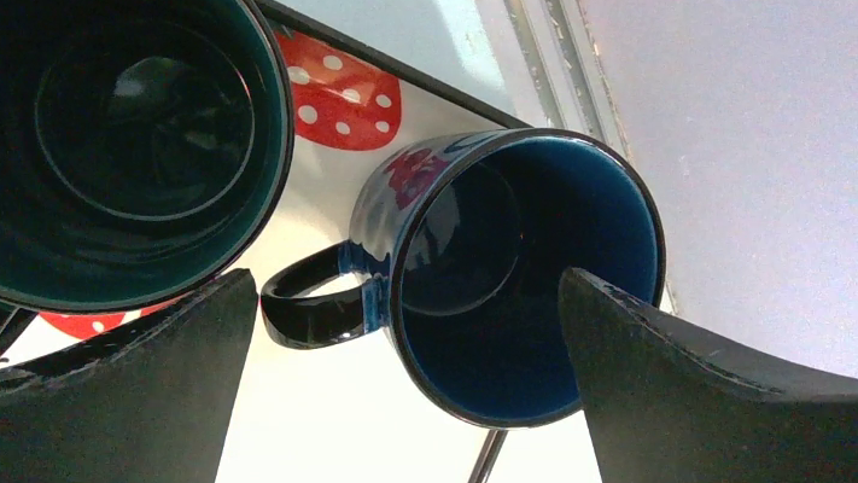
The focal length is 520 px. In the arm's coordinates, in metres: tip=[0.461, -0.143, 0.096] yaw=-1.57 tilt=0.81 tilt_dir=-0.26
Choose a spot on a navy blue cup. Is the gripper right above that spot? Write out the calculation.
Navy blue cup: pixel (498, 207)
Going straight down, the gripper lands at: (359, 240)
Gap right in the image: about 0.062 m
Gap up in the image: about 0.014 m
Image right, in the arm's axes = (cos(yaw), sin(yaw)) = (cos(-1.57), sin(-1.57)) = (0.001, -1.000)
Image up, in the arm's axes = (-sin(yaw), cos(yaw)) = (1.000, 0.001)
Move = gap right * image right + gap up * image up = 0.062 * (0.001, -1.000) + 0.014 * (1.000, 0.001) = (0.014, -0.062) m
New position = tip + move = (0.461, -0.143) + (0.014, -0.062) = (0.475, -0.205) m
Length of the move = sqrt(0.014^2 + (-0.062)^2) = 0.064 m
Lined up (within 0.02 m)? 0.064 >= 0.02, so no
